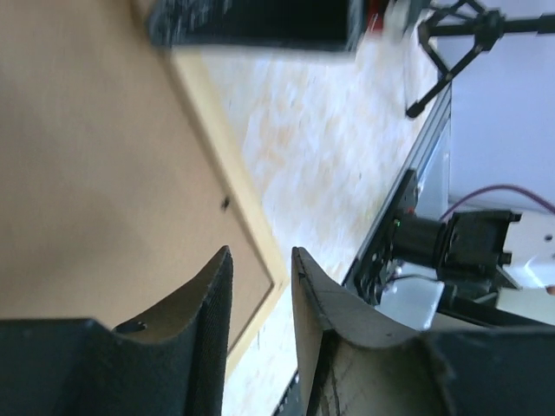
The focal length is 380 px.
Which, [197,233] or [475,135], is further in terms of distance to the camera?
[475,135]

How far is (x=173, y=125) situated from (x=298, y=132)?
12.2 centimetres

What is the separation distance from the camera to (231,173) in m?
0.219

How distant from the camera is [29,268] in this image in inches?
5.27

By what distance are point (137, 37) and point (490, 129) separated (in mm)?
674

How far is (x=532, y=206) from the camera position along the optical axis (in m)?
0.702

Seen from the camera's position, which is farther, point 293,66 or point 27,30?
point 293,66

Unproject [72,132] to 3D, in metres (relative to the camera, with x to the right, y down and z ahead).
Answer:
(-0.077, -0.029, 0.137)

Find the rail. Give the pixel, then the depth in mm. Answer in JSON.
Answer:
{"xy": [223, 147], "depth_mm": 208}

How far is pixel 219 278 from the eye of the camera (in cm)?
10.8

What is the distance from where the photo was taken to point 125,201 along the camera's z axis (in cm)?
16.2

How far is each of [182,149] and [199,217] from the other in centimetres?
3.9

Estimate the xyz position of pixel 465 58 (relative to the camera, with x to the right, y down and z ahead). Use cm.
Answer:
(20.3, -16.2, 41.1)

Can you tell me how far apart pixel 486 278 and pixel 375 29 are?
356mm

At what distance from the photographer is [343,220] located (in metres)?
0.380

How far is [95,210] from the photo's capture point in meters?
0.151

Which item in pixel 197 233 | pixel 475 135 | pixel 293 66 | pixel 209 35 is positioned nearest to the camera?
pixel 209 35

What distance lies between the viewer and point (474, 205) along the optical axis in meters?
0.765
